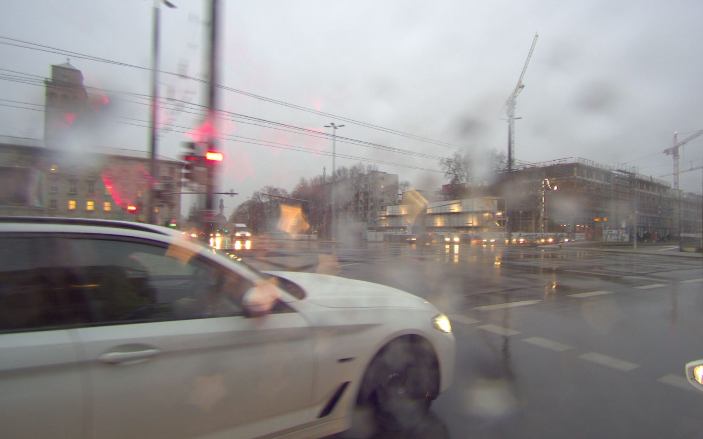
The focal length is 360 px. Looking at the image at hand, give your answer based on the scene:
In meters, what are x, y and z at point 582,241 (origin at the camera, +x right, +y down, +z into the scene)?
(26.89, 2.23, 42.51)

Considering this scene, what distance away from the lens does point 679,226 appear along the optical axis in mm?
23745

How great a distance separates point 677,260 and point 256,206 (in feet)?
88.1

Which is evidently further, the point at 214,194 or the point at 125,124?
the point at 125,124

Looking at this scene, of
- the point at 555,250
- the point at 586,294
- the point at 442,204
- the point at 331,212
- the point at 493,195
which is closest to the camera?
the point at 586,294

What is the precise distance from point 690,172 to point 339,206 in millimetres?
31335

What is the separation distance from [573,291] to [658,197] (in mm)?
22592

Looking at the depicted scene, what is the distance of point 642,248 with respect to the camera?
2560 cm

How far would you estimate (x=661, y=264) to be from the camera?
24.1m

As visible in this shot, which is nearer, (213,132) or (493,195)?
(213,132)

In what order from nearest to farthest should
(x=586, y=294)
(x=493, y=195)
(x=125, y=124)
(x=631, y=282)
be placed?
(x=586, y=294) → (x=631, y=282) → (x=125, y=124) → (x=493, y=195)

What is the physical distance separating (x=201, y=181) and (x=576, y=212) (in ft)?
168

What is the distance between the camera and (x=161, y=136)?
18.4 metres

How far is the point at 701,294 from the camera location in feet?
74.8

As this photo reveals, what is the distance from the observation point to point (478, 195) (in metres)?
71.1

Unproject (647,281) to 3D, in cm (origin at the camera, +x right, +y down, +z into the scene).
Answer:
(802, 156, 983)

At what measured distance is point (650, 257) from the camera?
24.7 metres

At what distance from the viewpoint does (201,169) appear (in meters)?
9.77

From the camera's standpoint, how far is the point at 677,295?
23.5 metres

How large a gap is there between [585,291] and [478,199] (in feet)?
216

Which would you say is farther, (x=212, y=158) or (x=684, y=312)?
(x=684, y=312)

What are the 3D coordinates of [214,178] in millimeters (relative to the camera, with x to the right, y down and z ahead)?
(-3881, -1165, 10000)

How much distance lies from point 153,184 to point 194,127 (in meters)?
10.1
